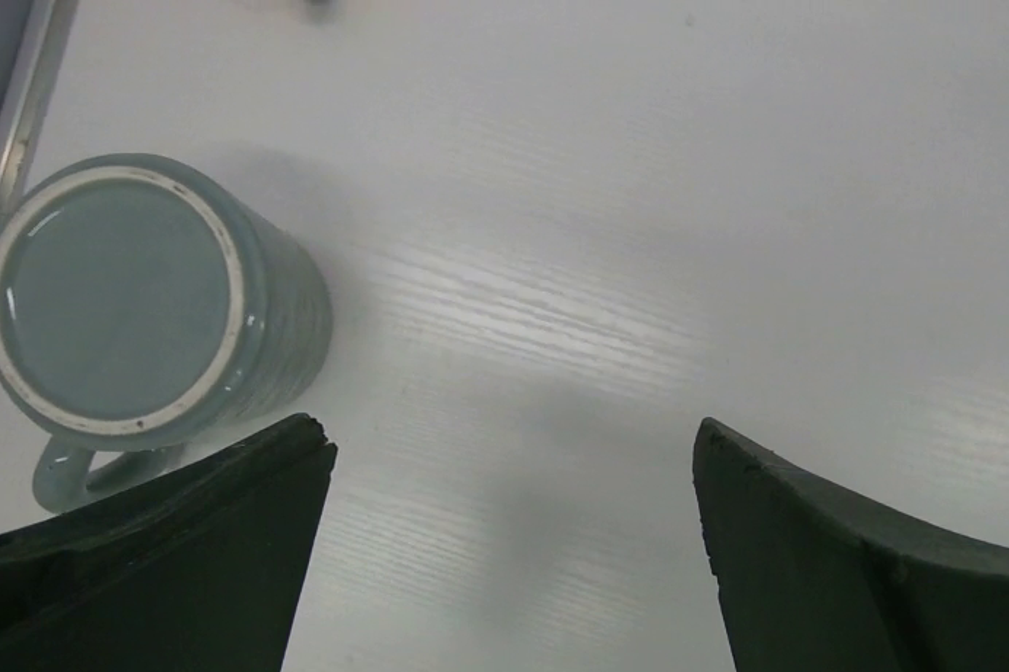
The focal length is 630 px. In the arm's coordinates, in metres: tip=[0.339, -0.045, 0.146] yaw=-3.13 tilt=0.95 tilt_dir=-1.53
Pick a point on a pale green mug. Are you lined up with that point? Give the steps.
Pale green mug: at (121, 299)
Where the gripper would land if lowered vertically: (536, 412)
Gap right in the picture ~ -0.135 m
Gap up in the picture ~ 0.040 m
Picture right, in the arm's axes = (cos(yaw), sin(yaw)) = (cos(-3.13), sin(-3.13)) = (-1.000, -0.012)
Picture up, in the arm's axes = (-sin(yaw), cos(yaw)) = (0.012, -1.000)
Move = gap right * picture right + gap up * picture up = -0.135 * (-1.000, -0.012) + 0.040 * (0.012, -1.000) = (0.135, -0.038) m
Target = tip + move = (0.339, -0.045) + (0.135, -0.038) = (0.474, -0.083) m
Length of the move = sqrt(0.135**2 + (-0.038)**2) = 0.140 m
Lined up (within 0.02 m)? 0.140 >= 0.02, so no
